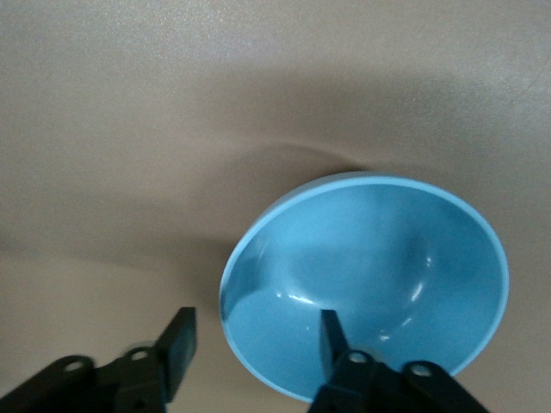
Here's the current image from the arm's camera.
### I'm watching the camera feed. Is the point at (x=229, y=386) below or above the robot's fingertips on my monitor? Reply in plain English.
In the shot, the point at (x=229, y=386) is below the robot's fingertips.

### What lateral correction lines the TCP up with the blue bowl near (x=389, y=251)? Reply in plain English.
The left/right displacement of the blue bowl near (x=389, y=251) relative to the tool tip is 3.1 inches to the right.

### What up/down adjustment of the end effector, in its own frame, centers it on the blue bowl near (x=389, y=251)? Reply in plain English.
The TCP, moving up or down in the tool frame to center on the blue bowl near (x=389, y=251), needs to go 1.3 inches up.

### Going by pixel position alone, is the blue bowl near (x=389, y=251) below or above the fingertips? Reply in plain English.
In the picture, the blue bowl near (x=389, y=251) is above the fingertips.

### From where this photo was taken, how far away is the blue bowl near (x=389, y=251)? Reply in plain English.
The blue bowl near (x=389, y=251) has a depth from the camera of 7.9 inches.

